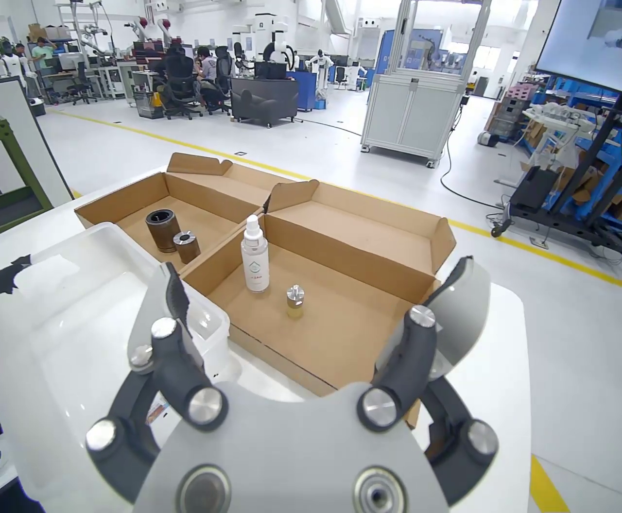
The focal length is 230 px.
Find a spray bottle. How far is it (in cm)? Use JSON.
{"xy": [255, 261], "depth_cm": 34.6}
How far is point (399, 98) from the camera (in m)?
2.106
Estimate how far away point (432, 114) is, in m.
2.051
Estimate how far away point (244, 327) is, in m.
0.343
